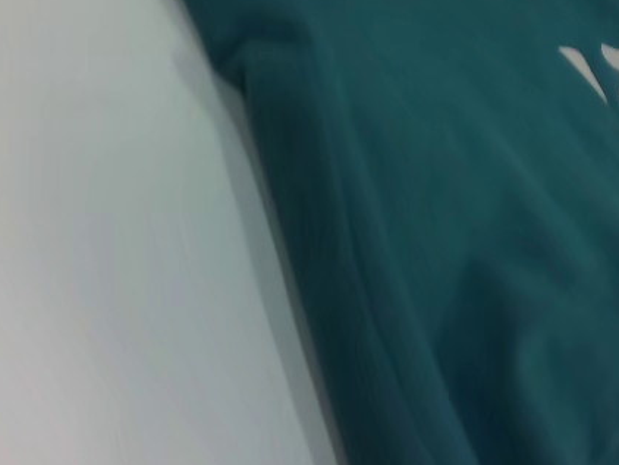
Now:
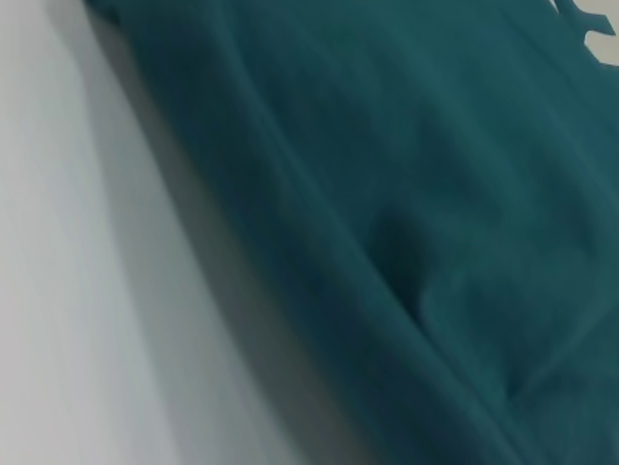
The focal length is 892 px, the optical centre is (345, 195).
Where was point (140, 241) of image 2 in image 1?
[258, 276]
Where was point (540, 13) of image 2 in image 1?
[597, 111]
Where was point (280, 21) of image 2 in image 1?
[380, 95]
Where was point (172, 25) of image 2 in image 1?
[291, 91]
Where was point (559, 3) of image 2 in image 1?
[612, 104]
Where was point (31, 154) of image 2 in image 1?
[170, 193]
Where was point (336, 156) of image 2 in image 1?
[429, 214]
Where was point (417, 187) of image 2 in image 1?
[499, 247]
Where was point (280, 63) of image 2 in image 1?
[381, 130]
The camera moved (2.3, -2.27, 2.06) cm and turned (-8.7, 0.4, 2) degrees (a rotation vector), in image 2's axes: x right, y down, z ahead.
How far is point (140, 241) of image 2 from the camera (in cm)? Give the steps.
Match in image 1: (258, 276)
Lens distortion: small
Without the rotation = (258, 276) rotated by (8.7, -0.4, -2) degrees = (252, 143)
Shift in x = 252 - 140 = 112 px
Pixels from centre = 252 - 345 = -93 px
Depth = (focal length * move right - pixels from centre * move ahead) / shift = (892 * 2.3 - (-93) * 2.06) / 112 = (2051.6 - (-191.58)) / 112 = 2243.18 / 112 = 20.0 cm
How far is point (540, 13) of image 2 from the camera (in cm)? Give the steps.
Match in image 1: (597, 111)
Lens distortion: small
Without the rotation = (597, 111) rotated by (8.7, -0.4, -2) degrees = (591, -37)
Shift in x = 591 - 540 = 51 px
Pixels from centre = 591 - 345 = 246 px
Depth = (focal length * move right - pixels from centre * move ahead) / shift = (892 * 2.3 - 246 * 2.06) / 51 = (2051.6 - 506.76) / 51 = 1544.84 / 51 = 30.3 cm
